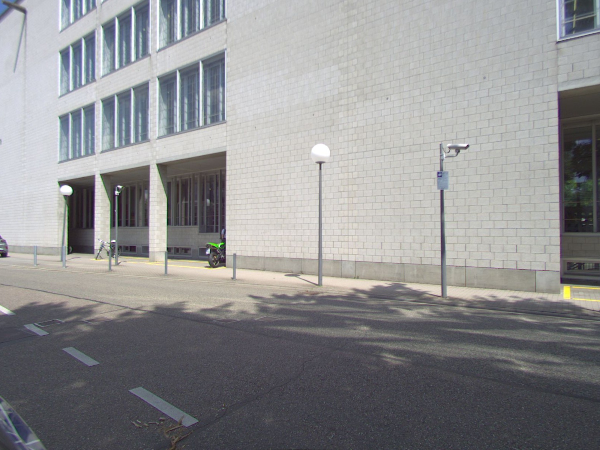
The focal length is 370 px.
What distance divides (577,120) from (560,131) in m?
3.25

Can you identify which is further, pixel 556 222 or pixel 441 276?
pixel 441 276

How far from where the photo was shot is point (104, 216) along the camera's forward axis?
21489mm

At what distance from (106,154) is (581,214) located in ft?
71.1

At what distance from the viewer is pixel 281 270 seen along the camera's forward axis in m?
13.5

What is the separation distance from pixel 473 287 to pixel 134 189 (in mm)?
22364

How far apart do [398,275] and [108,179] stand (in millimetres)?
18065

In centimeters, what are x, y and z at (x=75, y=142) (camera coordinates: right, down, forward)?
(-1426, -509, 2369)

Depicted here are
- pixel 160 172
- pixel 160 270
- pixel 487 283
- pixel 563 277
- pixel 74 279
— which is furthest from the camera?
pixel 160 172

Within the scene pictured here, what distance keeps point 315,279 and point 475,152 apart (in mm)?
5549

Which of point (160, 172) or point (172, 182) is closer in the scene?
point (160, 172)

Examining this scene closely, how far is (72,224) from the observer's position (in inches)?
1126

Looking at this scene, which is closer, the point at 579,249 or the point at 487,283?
the point at 487,283

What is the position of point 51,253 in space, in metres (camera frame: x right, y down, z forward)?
(-16.39, 1.83, 24.65)

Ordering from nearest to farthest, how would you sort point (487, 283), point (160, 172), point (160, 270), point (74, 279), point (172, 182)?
point (487, 283), point (74, 279), point (160, 270), point (160, 172), point (172, 182)

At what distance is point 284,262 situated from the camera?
44.4 feet

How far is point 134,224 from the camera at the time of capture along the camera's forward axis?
24.5 m

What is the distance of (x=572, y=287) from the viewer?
898 centimetres

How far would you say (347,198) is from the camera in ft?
39.7

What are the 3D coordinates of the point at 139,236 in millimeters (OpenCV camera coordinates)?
(-10057, 684, 23425)

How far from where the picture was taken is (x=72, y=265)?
53.7ft

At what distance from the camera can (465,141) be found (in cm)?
845

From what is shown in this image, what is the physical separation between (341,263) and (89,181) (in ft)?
66.6
